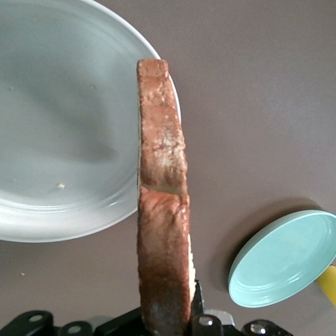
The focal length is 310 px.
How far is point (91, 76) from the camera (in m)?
0.224
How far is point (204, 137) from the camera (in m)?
0.302
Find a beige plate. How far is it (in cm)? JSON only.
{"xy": [31, 130], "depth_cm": 22.9}
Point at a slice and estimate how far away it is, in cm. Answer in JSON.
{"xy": [162, 226], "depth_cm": 9.3}
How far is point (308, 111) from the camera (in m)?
0.335
